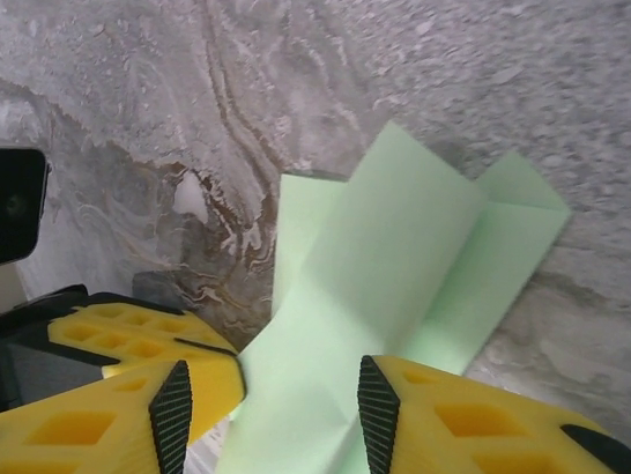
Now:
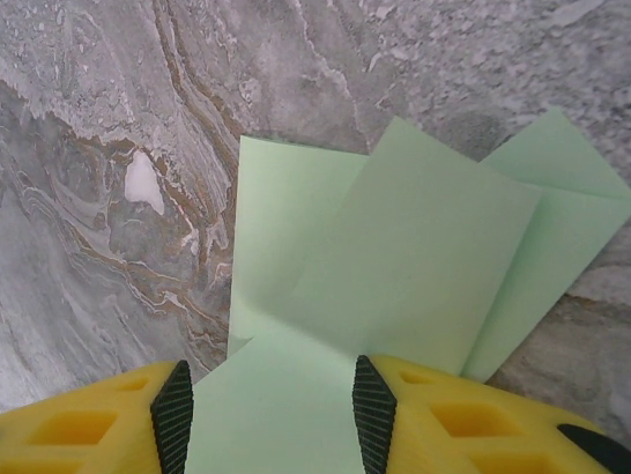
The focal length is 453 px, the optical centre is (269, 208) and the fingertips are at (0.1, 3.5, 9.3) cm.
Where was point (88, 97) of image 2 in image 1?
[146, 129]
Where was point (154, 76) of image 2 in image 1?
[205, 113]
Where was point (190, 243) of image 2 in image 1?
[228, 245]
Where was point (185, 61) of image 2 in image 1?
[232, 102]
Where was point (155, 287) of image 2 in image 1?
[195, 284]
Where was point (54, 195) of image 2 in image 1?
[108, 211]
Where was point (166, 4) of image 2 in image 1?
[219, 58]
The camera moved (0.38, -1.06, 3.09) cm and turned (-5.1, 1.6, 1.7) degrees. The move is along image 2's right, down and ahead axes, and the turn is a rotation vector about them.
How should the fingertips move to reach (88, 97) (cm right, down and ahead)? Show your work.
Match in image 1: (146, 129)
Lens distortion: small
With the camera's turn undone = (146, 129) rotated by (5.1, -1.6, -1.7) degrees = (127, 90)
Shift in x = 127 - 88 = 39 px
Pixels from centre = 127 - 269 = -142 px
Depth = (focal length * move right - pixels from centre * move ahead) / shift = (453 * 0.38 - (-142) * 3.09) / 39 = (172.14 - (-438.78)) / 39 = 610.92 / 39 = 15.7 cm
Right of the camera = (x - centre x) * depth / focal length = (88 - 269) * 15.7 / 453 = -6.3 cm
Down from the camera = (y - centre y) * depth / focal length = (97 - 208) * 15.7 / 453 = -3.8 cm
Offset = (right, down, depth) - fingertips = (-6.3, -3.8, 15.7) - (0.1, 3.5, 9.3) = (-6.4, -7.3, 6.4) cm
Between the fingers? no
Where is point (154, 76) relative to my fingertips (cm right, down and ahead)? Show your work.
Match in image 1: (205, 113)
Lens distortion: small
With the camera's turn undone = (205, 113) rotated by (5.1, -1.6, -1.7) degrees = (187, 72)
Shift in x = 187 - 154 = 33 px
Pixels from centre = 187 - 269 = -82 px
Depth = (focal length * move right - pixels from centre * move ahead) / shift = (453 * 0.38 - (-82) * 3.09) / 33 = (172.14 - (-253.38)) / 33 = 425.52 / 33 = 12.9 cm
Right of the camera = (x - centre x) * depth / focal length = (154 - 269) * 12.9 / 453 = -3.3 cm
Down from the camera = (y - centre y) * depth / focal length = (76 - 208) * 12.9 / 453 = -3.8 cm
Offset = (right, down, depth) - fingertips = (-3.3, -3.8, 12.9) - (0.1, 3.5, 9.3) = (-3.4, -7.3, 3.6) cm
Between the fingers? no
